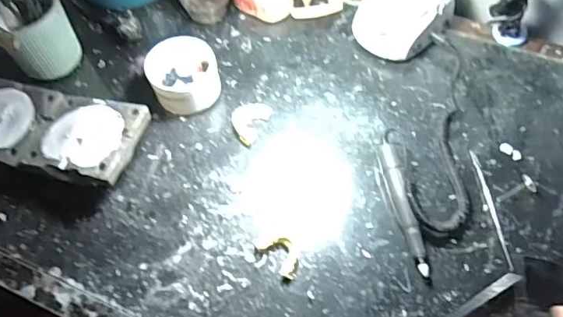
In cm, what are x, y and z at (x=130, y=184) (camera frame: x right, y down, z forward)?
(-19.5, 3.3, 65.3)

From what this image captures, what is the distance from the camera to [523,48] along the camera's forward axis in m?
0.73

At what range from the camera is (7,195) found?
652 millimetres

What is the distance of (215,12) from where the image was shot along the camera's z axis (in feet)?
2.56

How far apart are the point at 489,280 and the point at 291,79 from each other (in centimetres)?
37.3

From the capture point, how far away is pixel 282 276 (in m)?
0.58

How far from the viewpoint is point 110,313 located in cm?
57.7

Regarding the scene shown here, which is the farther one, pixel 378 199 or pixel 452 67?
pixel 452 67

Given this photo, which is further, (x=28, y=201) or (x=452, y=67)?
(x=452, y=67)

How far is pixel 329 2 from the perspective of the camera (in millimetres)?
790

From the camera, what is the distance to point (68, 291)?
59.0cm

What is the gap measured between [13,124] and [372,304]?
50.7 cm

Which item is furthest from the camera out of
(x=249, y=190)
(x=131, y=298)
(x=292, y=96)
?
(x=292, y=96)

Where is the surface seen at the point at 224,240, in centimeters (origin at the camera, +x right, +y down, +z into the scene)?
(-6.8, 9.8, 61.0)

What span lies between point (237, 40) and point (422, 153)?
1.083 feet

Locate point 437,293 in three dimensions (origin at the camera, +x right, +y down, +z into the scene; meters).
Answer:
(0.177, 0.152, 0.570)

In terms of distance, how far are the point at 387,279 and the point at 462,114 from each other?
0.838 feet

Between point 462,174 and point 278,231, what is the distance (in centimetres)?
24.7

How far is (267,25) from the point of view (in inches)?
30.78

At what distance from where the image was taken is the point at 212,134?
0.68 m

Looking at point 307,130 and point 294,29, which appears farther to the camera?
point 294,29

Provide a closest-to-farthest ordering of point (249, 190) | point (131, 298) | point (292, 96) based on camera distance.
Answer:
point (131, 298) < point (249, 190) < point (292, 96)

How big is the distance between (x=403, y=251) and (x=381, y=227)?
0.04 meters
